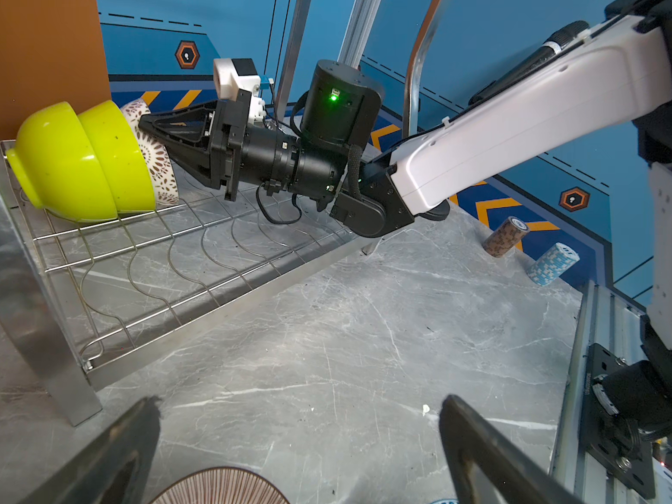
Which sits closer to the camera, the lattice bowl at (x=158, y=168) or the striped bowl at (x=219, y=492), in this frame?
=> The striped bowl, I think.
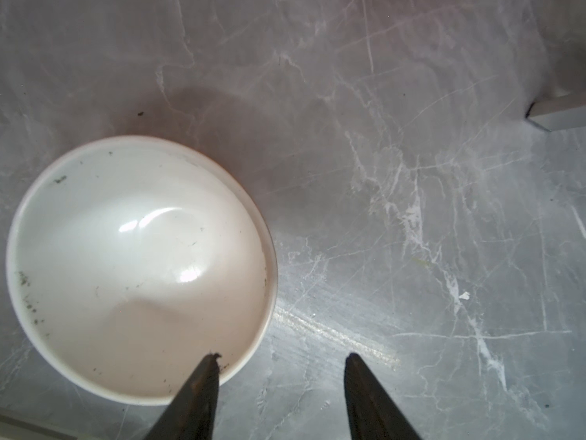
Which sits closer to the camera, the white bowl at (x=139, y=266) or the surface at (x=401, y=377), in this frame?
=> The white bowl at (x=139, y=266), I think.
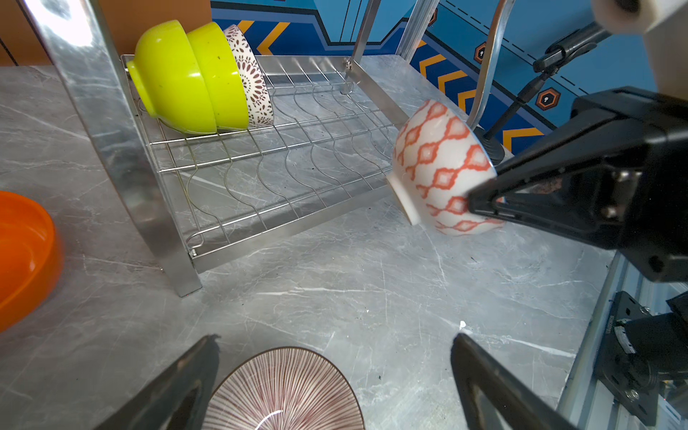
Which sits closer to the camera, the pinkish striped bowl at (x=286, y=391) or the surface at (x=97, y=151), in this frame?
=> The surface at (x=97, y=151), I think.
